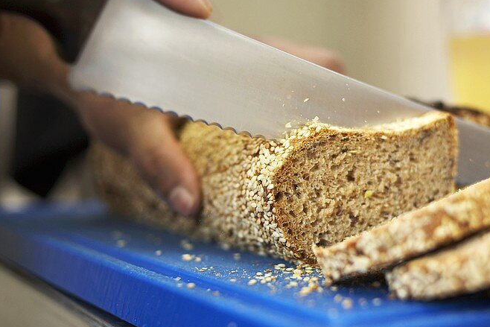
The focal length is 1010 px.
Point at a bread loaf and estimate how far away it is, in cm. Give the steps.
Location: (295, 183)
Edge pixels: (106, 200), (455, 166)
Size in pixels = √((455 − 106)² + (200 − 166)²) = 351 px
Real size ≈ 16.6 cm
Depth = focal length × real size ÷ size in pixels = 1010 × 16.6 ÷ 351 = 47.8 cm
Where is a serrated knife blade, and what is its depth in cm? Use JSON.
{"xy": [258, 86], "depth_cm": 46.3}
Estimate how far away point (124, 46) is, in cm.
47.6
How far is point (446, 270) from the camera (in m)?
0.369
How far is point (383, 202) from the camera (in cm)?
47.9
